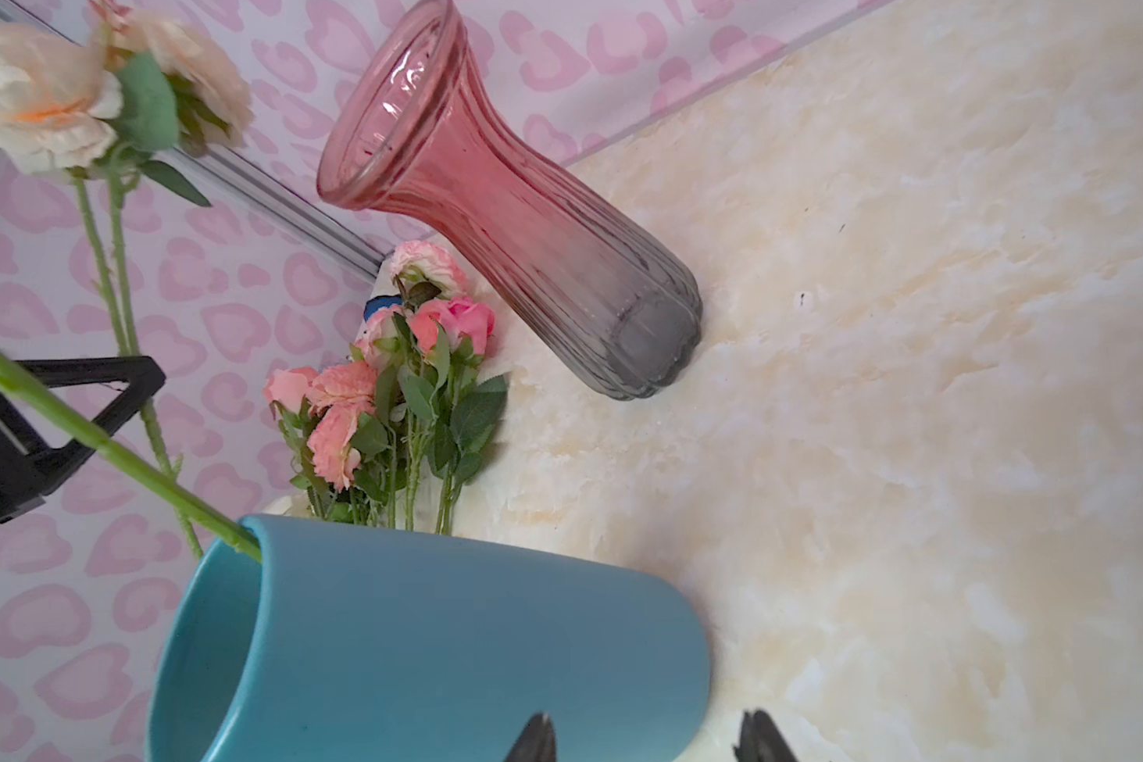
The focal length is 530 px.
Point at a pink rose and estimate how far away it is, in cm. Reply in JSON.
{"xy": [348, 384], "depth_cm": 49.4}
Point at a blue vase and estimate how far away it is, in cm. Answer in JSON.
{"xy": [359, 667], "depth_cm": 14.4}
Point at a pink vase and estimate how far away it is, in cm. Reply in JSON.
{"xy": [422, 155], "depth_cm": 21.6}
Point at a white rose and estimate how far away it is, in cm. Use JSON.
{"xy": [41, 91], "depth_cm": 26.8}
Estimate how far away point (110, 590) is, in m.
0.590
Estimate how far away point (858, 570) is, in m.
0.257
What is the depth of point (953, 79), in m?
0.316
